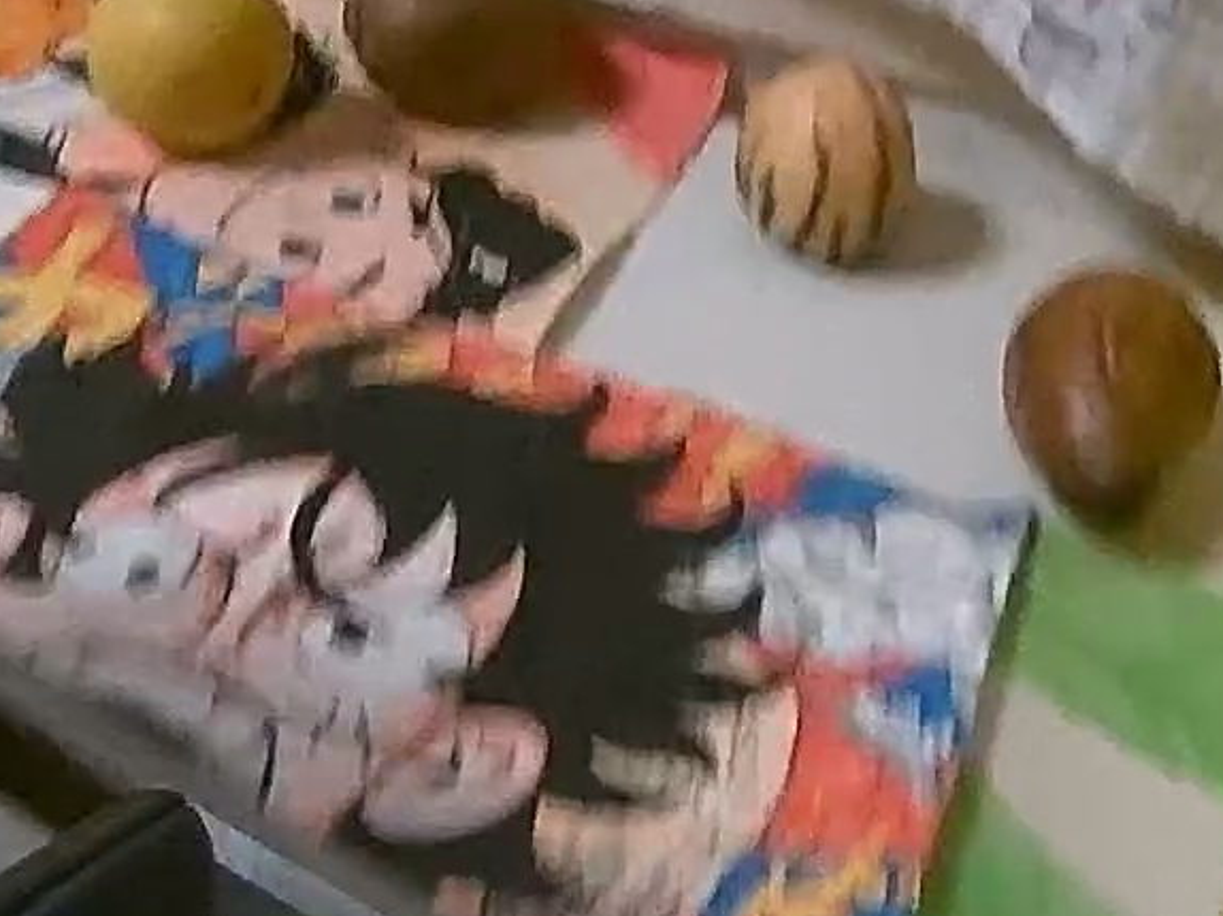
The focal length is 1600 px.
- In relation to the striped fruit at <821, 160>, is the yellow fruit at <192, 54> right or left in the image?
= left
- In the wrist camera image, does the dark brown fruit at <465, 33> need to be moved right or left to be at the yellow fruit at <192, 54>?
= left
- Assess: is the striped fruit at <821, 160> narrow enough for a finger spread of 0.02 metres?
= nope
